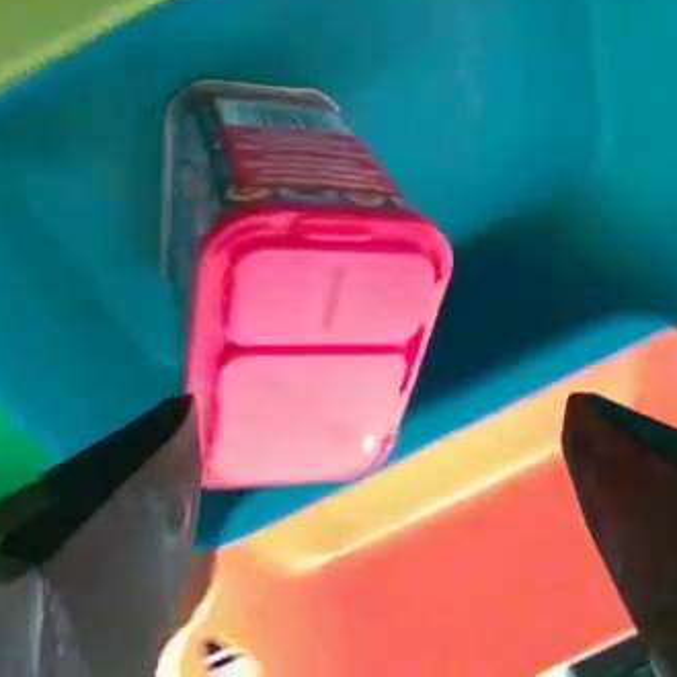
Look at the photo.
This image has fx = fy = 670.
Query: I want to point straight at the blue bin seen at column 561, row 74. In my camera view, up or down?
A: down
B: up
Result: B
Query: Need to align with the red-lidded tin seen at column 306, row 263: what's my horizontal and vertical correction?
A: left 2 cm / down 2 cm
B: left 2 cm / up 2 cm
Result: B
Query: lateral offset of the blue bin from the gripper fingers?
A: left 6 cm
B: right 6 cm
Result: B
